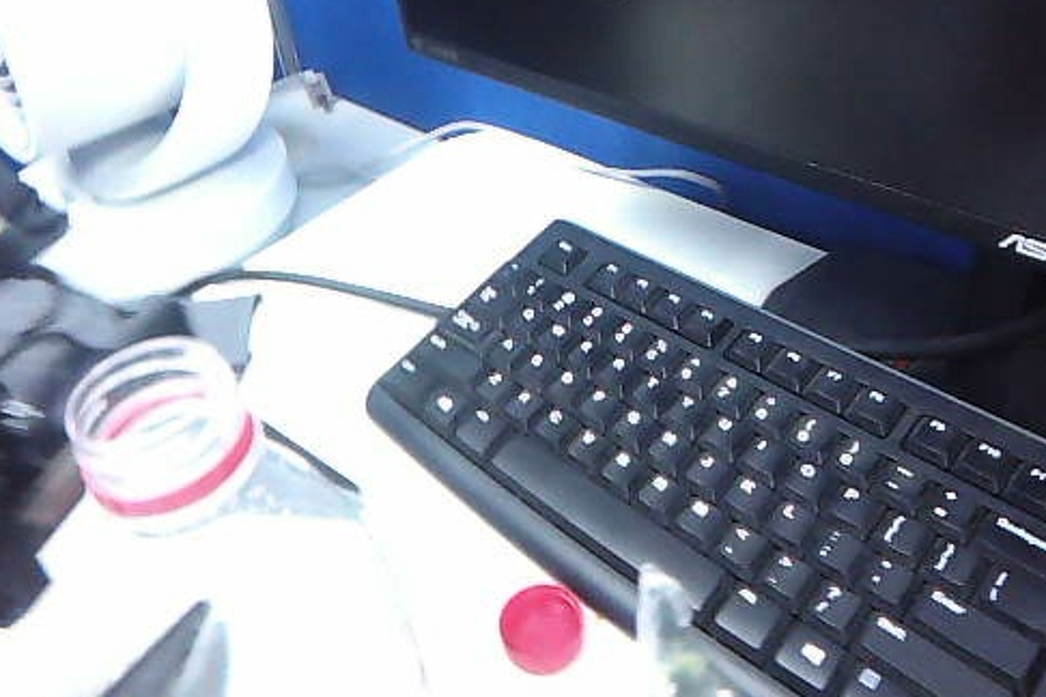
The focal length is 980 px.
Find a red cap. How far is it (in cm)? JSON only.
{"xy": [543, 629], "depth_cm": 37.2}
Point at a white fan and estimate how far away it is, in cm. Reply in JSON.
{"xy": [80, 13], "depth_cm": 53.1}
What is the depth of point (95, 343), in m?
0.503
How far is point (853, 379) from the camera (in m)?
0.416
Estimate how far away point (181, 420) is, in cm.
17.9
